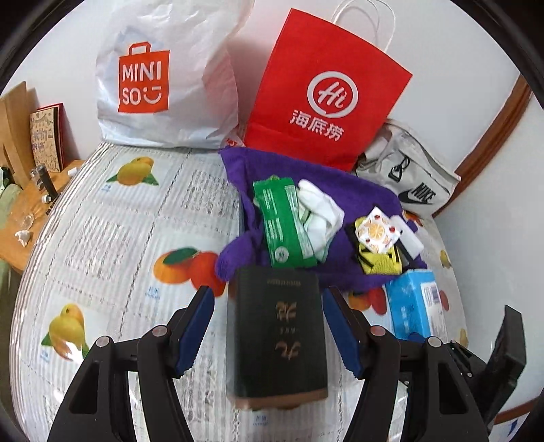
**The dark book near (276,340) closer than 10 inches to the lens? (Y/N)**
Y

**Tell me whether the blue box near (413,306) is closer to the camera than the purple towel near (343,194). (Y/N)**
Y

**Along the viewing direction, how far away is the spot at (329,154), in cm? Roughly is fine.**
37 centimetres

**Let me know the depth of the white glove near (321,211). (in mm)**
253 millimetres

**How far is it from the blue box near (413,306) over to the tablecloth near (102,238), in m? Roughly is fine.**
0.41 metres

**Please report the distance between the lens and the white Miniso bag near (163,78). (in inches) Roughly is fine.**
7 inches

